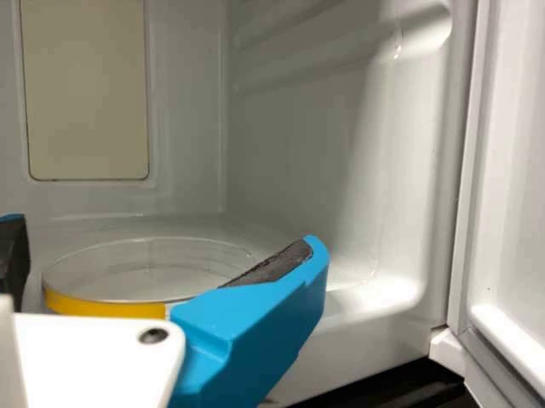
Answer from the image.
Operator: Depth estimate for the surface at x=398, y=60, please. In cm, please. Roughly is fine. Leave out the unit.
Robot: 20
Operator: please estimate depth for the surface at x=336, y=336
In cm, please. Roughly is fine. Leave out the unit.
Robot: 17
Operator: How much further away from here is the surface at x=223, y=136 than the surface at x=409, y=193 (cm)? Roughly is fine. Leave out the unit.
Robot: 18
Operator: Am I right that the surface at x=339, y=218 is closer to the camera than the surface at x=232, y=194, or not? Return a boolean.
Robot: True
